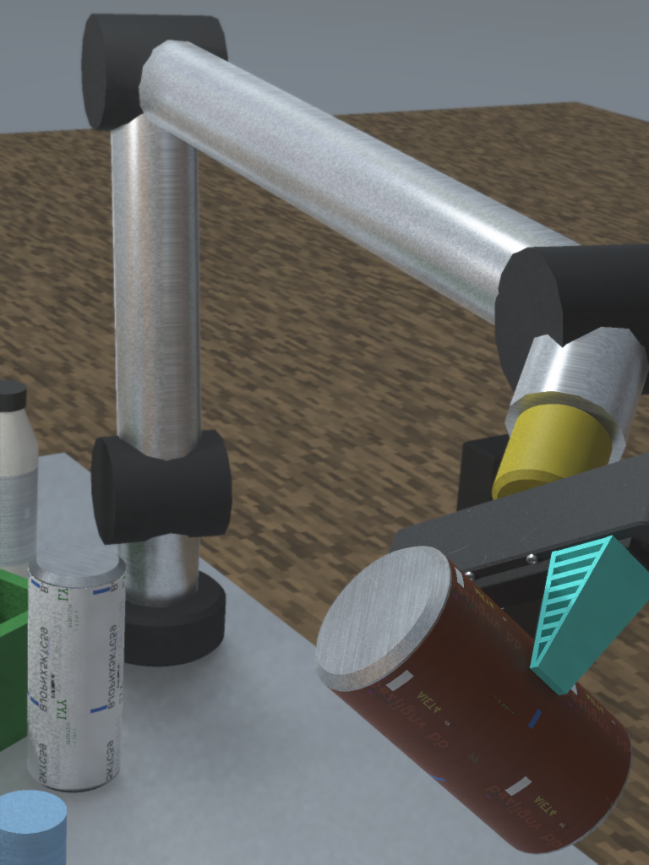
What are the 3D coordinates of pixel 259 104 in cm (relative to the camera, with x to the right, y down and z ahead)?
(-3.6, -18.2, 98.1)

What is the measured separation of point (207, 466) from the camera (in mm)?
1119

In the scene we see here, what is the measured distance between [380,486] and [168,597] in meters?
2.021

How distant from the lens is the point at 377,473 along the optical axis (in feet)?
10.528

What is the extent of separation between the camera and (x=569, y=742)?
0.669 meters

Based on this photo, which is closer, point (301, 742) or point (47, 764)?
point (47, 764)

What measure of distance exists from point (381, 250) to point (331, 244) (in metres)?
3.861

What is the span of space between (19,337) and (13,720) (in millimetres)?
2847

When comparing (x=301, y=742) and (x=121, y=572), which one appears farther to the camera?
(x=301, y=742)

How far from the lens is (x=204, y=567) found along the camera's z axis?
1287 mm

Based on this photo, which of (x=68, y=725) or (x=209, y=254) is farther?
(x=209, y=254)

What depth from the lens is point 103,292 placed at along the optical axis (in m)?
4.177

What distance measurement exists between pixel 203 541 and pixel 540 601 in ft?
2.177

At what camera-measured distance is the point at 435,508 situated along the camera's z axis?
3.071 meters

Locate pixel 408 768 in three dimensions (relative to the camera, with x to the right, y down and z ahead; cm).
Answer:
(5.0, 19.8, 104.4)

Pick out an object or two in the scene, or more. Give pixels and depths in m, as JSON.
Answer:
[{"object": "can", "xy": [75, 666], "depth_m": 0.964}]

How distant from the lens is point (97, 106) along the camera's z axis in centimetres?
107.7

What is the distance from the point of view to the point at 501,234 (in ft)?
2.745
